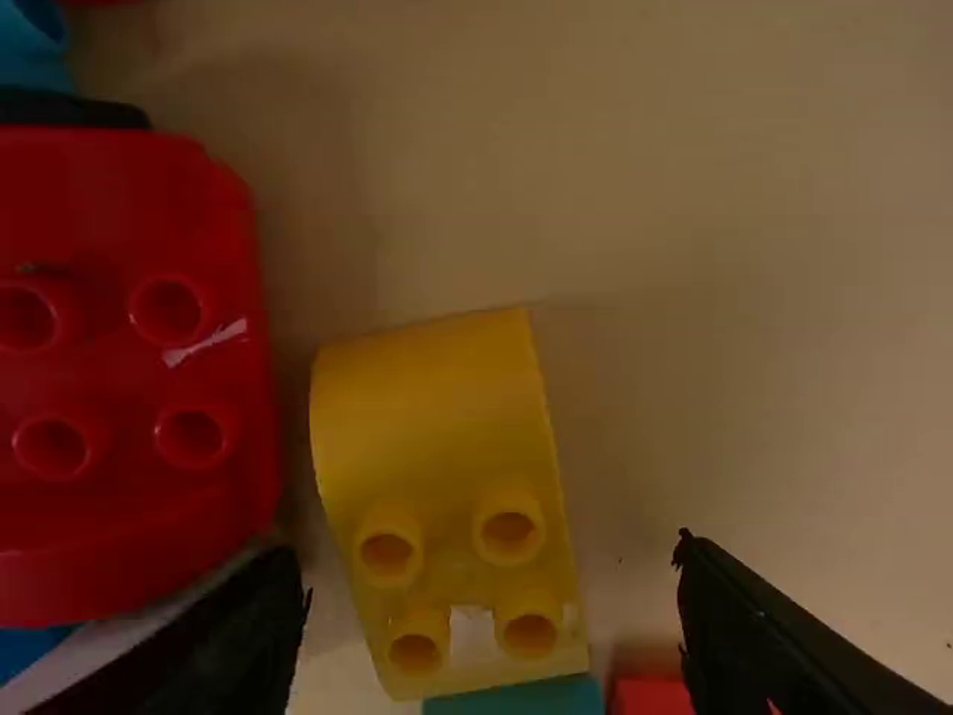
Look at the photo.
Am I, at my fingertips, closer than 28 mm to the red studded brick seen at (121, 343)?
No.

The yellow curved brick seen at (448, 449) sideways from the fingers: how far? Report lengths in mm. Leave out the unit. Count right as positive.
-6

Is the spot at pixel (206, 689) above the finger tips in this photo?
No.

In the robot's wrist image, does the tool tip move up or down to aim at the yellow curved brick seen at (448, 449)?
up

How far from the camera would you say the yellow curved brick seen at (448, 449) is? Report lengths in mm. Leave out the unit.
78

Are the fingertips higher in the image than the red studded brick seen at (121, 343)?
No.

